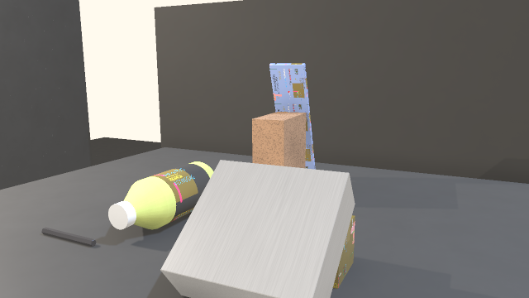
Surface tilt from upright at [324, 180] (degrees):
54
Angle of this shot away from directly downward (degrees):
79
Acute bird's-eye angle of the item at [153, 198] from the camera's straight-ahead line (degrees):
27
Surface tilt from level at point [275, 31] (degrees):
90
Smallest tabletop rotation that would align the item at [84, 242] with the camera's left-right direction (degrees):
27
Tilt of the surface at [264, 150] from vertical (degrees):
0
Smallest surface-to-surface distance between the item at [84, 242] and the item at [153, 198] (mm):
24
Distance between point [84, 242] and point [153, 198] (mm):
89
